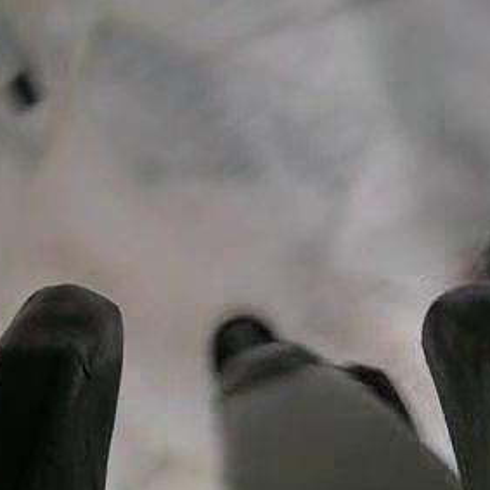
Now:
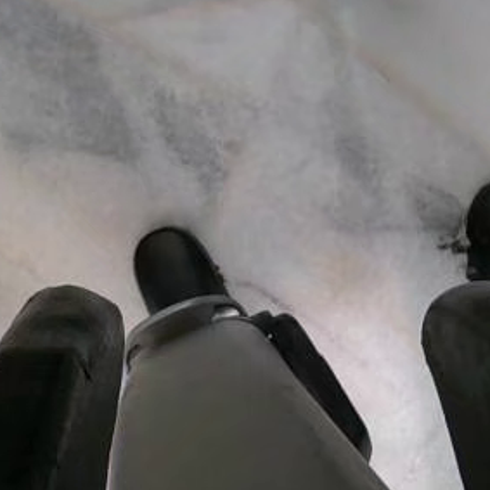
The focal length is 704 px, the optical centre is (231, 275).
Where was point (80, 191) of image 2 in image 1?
[208, 215]
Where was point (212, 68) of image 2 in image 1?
[324, 82]
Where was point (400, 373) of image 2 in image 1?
out of view
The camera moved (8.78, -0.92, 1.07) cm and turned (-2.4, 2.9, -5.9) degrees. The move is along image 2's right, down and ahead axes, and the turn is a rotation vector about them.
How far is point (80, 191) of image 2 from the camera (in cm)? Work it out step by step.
Match in image 1: (208, 215)
Lens distortion: small
Without the rotation = (208, 215) rotated by (2.4, -2.9, 5.9) degrees = (180, 181)
Parallax in x = 180 - 80 = 100 px
Pixels from centre = 180 - 231 = -51 px
Depth = (focal length * move right - pixels from centre * move ahead) / parallax = (704 * 8.78 - (-51) * 1.07) / 100 = (6181.12 - (-54.57)) / 100 = 6235.69 / 100 = 62.4 cm
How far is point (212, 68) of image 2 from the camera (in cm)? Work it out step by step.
Match in image 1: (324, 82)
Lens distortion: small
Without the rotation = (324, 82) rotated by (2.4, -2.9, 5.9) degrees = (310, 60)
Parallax in x = 310 - 212 = 98 px
Pixels from centre = 310 - 231 = 79 px
Depth = (focal length * move right - pixels from centre * move ahead) / parallax = (704 * 8.78 - 79 * 1.07) / 98 = (6181.12 - 84.53) / 98 = 6096.59 / 98 = 62.2 cm
